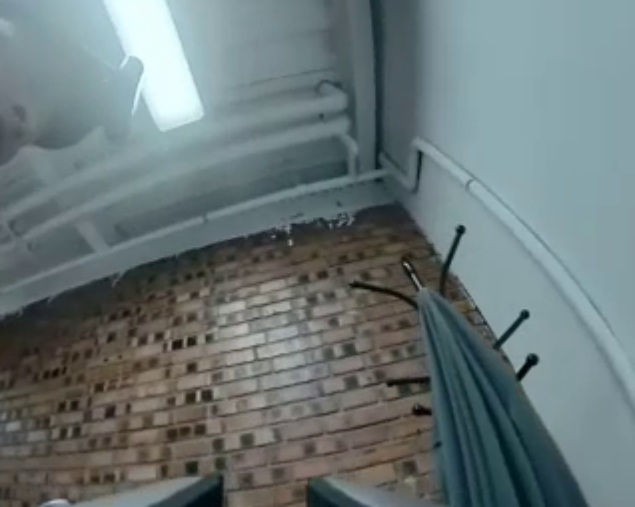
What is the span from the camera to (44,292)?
4.488 ft

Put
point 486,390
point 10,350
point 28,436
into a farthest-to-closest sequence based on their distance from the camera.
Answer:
point 10,350 > point 28,436 > point 486,390

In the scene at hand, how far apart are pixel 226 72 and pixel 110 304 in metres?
1.311

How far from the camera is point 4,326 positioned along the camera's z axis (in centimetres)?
121.4

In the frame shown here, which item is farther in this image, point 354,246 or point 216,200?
point 216,200

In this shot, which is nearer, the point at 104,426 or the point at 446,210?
the point at 104,426

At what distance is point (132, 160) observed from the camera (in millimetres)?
1284

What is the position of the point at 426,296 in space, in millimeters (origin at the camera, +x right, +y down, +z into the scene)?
(181, 66, 494)

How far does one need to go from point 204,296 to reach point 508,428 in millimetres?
1178

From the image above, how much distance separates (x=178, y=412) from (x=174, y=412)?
1.6 centimetres

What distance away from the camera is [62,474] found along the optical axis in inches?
25.19

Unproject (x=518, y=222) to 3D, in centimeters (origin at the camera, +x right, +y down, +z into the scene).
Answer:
(57.9, -11.1, 83.7)

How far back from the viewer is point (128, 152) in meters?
1.270

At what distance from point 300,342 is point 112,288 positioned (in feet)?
3.469

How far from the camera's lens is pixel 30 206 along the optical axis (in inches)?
46.99

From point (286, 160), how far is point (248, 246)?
673 mm

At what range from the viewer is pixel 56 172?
1268mm

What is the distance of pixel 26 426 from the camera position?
2.505 ft

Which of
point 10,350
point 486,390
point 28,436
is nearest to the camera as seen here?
point 486,390

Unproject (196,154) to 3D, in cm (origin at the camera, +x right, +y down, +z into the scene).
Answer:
(-57.2, -50.8, 142.2)

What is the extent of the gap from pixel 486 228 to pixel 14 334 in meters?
2.345

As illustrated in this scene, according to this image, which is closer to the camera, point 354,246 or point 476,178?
point 476,178

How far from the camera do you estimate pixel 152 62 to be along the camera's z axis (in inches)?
37.11
